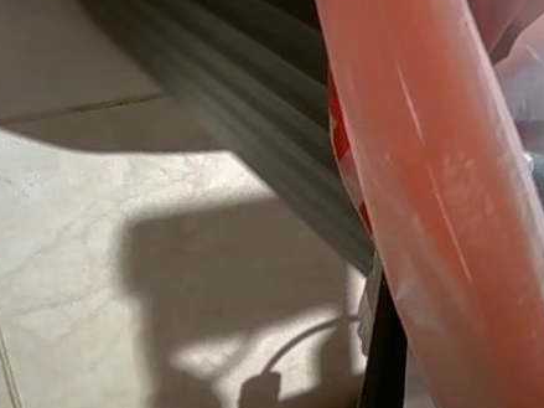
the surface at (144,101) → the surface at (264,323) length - 16.8 centimeters
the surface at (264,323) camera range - 50.1 centimeters
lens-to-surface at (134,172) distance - 41.1 centimeters
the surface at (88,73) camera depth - 37.5 centimeters
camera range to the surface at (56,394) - 45.2 centimeters
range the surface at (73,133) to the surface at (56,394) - 14.9 centimeters
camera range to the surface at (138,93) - 39.1 centimeters
